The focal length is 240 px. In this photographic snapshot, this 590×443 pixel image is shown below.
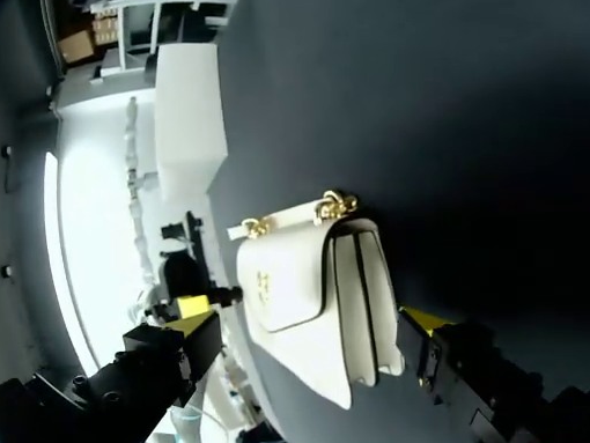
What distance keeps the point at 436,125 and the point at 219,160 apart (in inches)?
17.41

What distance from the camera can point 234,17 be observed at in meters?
0.354

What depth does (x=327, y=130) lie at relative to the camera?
0.193m

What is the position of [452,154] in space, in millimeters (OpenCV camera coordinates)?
(83, -36, 107)

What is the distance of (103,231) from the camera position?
2.210 meters

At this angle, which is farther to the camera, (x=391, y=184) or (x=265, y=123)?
(x=265, y=123)

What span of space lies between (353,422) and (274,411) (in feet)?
1.830

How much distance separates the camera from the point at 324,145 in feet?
0.659

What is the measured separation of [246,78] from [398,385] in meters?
0.428

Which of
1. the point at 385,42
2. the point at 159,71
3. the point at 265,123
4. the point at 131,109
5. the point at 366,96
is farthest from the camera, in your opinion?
the point at 131,109

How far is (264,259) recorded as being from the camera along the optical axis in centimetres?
21.6

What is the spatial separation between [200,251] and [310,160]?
1709mm

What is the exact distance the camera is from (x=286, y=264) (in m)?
0.176

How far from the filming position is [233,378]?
7.297 ft

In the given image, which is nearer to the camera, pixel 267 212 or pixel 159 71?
pixel 267 212

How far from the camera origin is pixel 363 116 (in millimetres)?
156

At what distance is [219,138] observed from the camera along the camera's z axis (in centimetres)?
45.3

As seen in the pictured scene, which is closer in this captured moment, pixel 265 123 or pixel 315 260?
pixel 315 260

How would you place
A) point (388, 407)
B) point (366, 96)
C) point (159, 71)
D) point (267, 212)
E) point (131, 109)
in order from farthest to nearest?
point (131, 109), point (159, 71), point (267, 212), point (388, 407), point (366, 96)

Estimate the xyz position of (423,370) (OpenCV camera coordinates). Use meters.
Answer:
(0.050, 0.059, 0.073)

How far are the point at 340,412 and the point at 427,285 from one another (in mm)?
251

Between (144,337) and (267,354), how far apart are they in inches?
19.79

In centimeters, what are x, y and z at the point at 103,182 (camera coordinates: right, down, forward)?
(-231.0, -46.6, 225.8)
